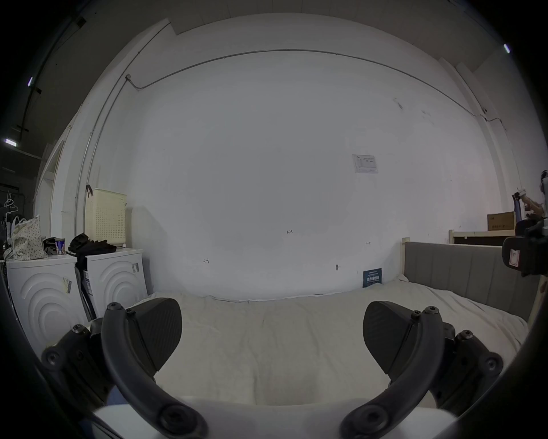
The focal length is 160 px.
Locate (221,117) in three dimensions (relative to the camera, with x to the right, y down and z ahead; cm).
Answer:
(-48.3, -93.7, 123.3)

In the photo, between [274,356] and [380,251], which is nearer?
[274,356]

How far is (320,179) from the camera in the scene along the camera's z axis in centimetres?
117.0

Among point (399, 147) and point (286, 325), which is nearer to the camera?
point (286, 325)

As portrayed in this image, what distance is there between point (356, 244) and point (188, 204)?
53.48 inches

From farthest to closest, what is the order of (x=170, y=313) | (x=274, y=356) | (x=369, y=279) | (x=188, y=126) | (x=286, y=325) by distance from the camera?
(x=188, y=126) → (x=369, y=279) → (x=286, y=325) → (x=274, y=356) → (x=170, y=313)

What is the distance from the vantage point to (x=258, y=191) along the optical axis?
1.182 meters

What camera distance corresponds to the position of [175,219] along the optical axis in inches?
47.23

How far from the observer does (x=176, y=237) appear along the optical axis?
3.904 feet

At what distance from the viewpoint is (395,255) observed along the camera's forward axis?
1099 millimetres

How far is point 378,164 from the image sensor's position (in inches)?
45.56

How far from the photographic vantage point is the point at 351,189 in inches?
45.49

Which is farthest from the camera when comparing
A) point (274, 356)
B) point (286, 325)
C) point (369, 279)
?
point (369, 279)

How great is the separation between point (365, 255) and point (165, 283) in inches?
66.55

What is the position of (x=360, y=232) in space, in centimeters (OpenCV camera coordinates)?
(65.9, 9.4, 113.1)

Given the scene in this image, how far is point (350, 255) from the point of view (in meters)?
1.123

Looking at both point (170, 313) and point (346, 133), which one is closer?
point (170, 313)

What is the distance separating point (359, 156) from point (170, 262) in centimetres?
182.6

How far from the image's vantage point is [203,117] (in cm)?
124.3

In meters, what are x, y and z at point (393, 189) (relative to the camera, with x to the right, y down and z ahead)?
(1.020, -0.267, 1.138)

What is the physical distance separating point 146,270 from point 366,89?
2.919 m

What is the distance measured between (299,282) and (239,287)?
1.473 feet

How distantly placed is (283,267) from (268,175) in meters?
0.692
